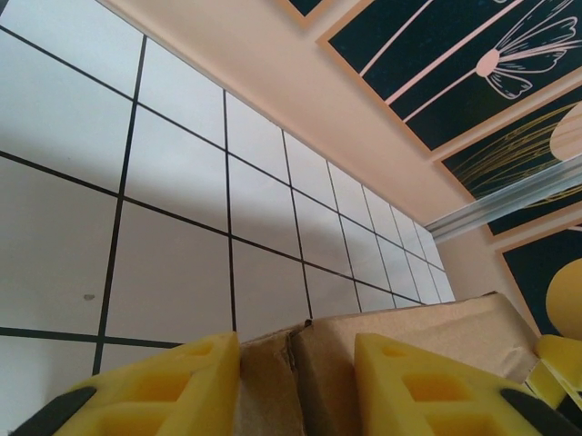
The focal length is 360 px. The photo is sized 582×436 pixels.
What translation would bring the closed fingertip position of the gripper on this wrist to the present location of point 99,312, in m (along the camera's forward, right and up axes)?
(0.117, -0.113, -0.020)

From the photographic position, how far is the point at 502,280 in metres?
0.758

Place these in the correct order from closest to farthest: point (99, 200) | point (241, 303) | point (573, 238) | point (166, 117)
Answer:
point (99, 200)
point (241, 303)
point (166, 117)
point (573, 238)

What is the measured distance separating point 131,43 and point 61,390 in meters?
0.299

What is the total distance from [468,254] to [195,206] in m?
0.716

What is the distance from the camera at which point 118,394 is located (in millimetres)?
64

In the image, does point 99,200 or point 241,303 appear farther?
point 241,303

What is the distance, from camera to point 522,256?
748 mm

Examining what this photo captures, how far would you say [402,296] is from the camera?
0.548 m

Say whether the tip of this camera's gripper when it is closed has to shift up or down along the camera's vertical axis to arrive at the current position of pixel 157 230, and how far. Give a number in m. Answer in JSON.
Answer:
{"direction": "up", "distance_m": 0.027}

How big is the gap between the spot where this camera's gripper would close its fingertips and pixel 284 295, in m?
0.252

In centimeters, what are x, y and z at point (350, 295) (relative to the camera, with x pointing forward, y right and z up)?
(43.5, 7.4, -9.1)

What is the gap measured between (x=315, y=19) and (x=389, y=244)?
14.18 inches

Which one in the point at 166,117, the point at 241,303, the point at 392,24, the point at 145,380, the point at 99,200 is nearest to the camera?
the point at 145,380

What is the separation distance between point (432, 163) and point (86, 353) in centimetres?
63.3

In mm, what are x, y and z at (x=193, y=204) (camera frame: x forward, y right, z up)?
(305, -81, 13)

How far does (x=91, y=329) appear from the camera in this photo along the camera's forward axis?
0.203m

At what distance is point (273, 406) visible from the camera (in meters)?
0.087

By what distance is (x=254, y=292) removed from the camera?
0.313 m

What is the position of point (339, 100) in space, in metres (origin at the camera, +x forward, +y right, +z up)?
(0.512, 0.072, 0.171)

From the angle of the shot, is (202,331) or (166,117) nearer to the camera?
(202,331)

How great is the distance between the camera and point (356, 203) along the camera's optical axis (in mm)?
570

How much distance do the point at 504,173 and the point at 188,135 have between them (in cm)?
65.9

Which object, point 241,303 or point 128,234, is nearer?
point 128,234

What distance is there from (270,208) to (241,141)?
8.4 cm

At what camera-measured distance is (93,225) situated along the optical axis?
0.231 m

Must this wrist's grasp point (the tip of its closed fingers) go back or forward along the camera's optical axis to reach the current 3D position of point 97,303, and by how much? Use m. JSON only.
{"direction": "forward", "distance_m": 0.118}
